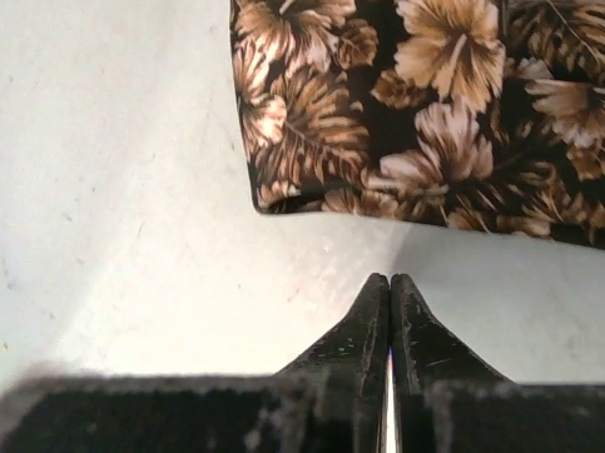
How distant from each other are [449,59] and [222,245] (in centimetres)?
10.2

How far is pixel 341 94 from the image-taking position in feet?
0.33

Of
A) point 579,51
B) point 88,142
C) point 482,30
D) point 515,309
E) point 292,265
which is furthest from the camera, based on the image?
point 88,142

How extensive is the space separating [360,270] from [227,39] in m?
0.08

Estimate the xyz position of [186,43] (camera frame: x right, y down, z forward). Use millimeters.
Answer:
(-34, -56, 170)

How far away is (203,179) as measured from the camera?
175mm

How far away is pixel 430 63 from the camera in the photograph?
9.5 centimetres

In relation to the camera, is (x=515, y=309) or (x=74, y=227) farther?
(x=74, y=227)

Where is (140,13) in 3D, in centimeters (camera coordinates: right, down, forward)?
(-4.9, -6.6, 17.5)

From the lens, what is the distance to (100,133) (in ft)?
0.62

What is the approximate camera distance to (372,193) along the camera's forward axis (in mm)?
101

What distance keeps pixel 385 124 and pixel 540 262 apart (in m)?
0.07

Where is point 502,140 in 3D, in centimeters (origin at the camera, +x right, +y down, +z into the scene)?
(4.9, -2.1, 12.5)

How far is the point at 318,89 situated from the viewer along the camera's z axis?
104 millimetres

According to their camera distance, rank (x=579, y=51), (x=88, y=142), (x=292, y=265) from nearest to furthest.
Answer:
(x=579, y=51) < (x=292, y=265) < (x=88, y=142)

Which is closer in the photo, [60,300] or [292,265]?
[292,265]

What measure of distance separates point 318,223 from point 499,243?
53 millimetres

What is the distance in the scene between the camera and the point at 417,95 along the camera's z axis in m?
0.10

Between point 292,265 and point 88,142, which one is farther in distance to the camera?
point 88,142

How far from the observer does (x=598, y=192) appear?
11.7 cm

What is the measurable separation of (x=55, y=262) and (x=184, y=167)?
0.06 metres

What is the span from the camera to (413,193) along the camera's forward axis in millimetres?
101

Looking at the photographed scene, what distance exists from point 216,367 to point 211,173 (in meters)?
0.06
